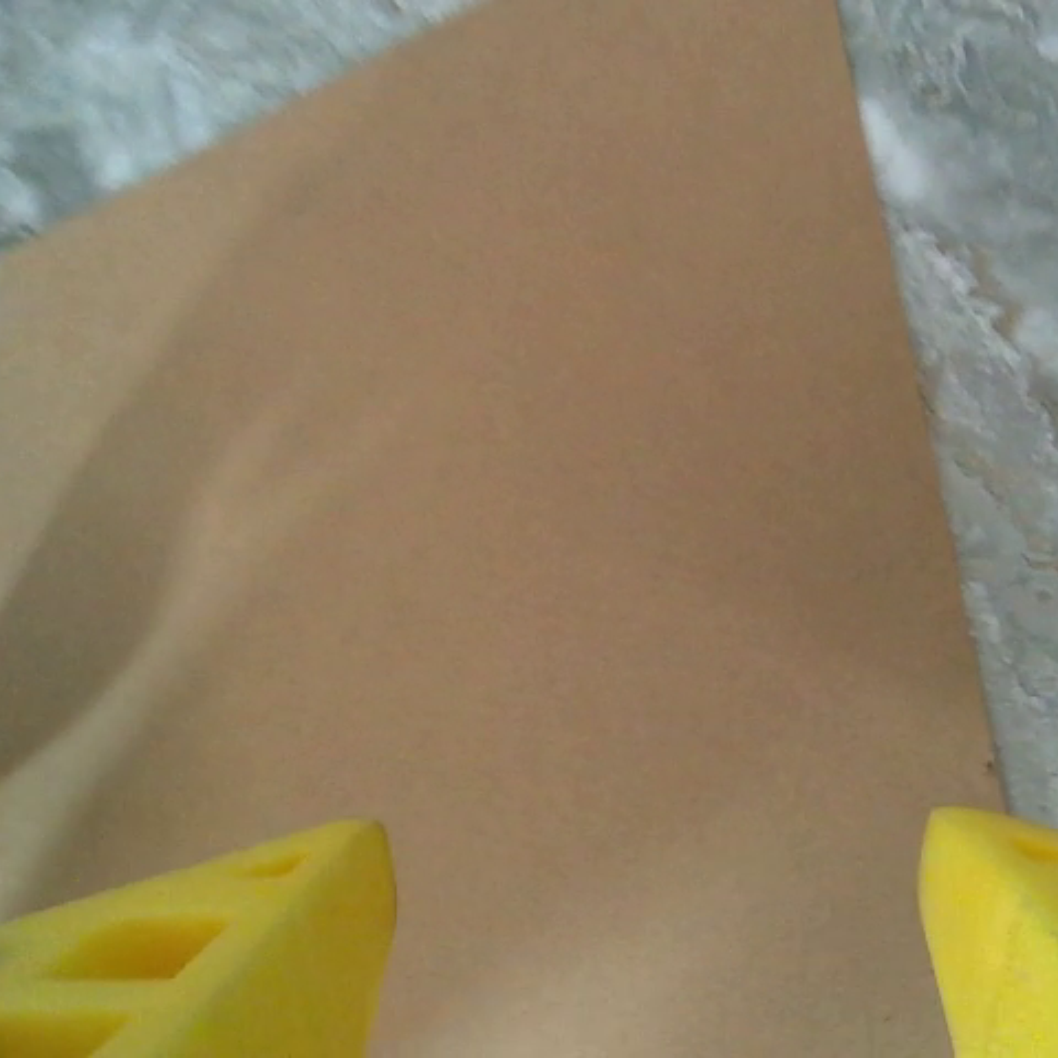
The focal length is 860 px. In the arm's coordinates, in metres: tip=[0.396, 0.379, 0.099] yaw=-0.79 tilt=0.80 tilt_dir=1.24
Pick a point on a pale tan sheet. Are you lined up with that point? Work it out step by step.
Pale tan sheet: at (459, 483)
Where the gripper would land if lowered straight down: (823, 811)
Error right in the picture: about -0.082 m
Error up in the picture: about 0.075 m
Picture right, in the arm's axes = (cos(yaw), sin(yaw)) = (cos(-0.79), sin(-0.79)) = (0.704, -0.710)
Picture up, in the arm's axes = (-sin(yaw), cos(yaw)) = (0.710, 0.704)
Move = error right * picture right + error up * picture up = -0.082 * (0.704, -0.710) + 0.075 * (0.710, 0.704) = (-0.004, 0.111) m
New position = tip + move = (0.396, 0.379) + (-0.004, 0.111) = (0.392, 0.490) m
Distance to move = sqrt((-0.004)^2 + 0.111^2) = 0.111 m
Lined up (within 0.02 m)? 0.111 >= 0.02, so no
